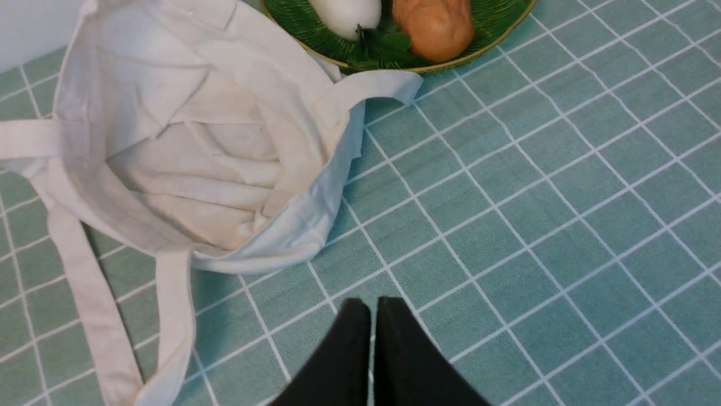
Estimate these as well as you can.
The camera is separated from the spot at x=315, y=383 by 0.079 meters.
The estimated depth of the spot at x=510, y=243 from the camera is 0.363 meters.
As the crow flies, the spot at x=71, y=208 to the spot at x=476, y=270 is 0.277 meters.
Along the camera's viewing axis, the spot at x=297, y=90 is 0.374 meters out.
